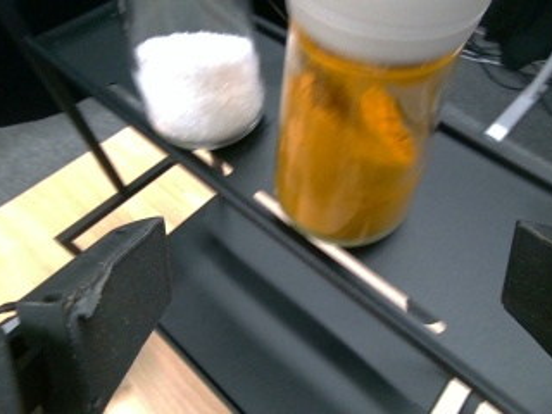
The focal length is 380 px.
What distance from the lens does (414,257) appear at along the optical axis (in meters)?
0.175

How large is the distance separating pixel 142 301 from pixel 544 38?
268.9 cm

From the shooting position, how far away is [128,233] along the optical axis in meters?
0.085

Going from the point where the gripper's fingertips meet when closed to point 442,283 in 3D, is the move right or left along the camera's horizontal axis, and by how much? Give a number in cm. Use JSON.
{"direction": "right", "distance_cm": 6.0}

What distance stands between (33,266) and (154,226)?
1.596ft

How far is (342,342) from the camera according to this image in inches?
17.16

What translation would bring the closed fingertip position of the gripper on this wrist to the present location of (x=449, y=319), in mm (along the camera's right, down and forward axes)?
(59, 43, 47)

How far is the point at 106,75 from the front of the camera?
225 mm

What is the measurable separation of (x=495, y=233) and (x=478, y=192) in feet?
0.082

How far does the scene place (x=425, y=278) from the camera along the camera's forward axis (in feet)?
0.557

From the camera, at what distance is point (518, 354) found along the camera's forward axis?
151mm

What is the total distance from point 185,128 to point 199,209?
35.7 cm

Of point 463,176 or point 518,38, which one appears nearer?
point 463,176

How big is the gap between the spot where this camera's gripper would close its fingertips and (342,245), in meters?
0.063

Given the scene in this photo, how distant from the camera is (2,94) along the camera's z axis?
1106mm

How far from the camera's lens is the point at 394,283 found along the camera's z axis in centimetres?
16.8

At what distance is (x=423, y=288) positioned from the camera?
167 mm

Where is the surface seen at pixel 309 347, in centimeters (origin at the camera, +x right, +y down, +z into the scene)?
(4.0, 16.4, 43.4)

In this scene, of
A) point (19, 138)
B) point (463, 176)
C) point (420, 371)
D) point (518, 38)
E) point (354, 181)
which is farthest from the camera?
point (518, 38)

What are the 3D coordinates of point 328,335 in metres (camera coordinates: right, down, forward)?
(0.063, 0.152, 0.440)

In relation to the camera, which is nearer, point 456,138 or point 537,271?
point 537,271

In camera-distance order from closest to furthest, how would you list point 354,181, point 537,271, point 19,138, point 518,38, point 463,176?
point 537,271, point 354,181, point 463,176, point 19,138, point 518,38

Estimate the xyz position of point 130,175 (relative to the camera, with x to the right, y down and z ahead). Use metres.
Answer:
(-0.215, -0.047, 0.575)

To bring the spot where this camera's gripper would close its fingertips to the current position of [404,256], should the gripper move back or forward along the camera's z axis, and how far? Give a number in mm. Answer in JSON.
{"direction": "forward", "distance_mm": 64}

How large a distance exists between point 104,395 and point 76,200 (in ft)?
1.768

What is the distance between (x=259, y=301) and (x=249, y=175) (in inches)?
11.90

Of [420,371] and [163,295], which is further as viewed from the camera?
[420,371]
